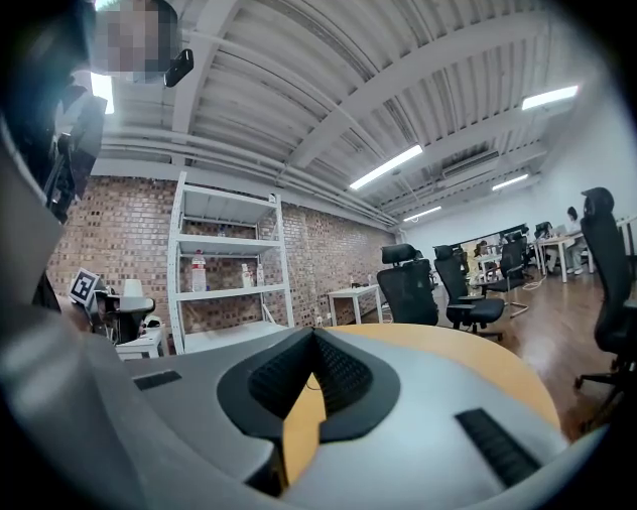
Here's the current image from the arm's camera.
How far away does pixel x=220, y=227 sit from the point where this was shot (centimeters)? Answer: Looks like 154.2 centimeters.
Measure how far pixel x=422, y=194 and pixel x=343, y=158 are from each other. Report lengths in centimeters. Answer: Roughly 235.6 centimeters.
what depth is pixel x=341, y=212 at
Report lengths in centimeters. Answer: 312.3 centimeters, roughly.
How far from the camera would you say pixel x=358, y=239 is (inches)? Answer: 132.7 inches, roughly.
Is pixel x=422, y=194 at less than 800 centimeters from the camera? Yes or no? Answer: yes
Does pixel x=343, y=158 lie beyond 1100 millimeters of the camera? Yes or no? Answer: yes
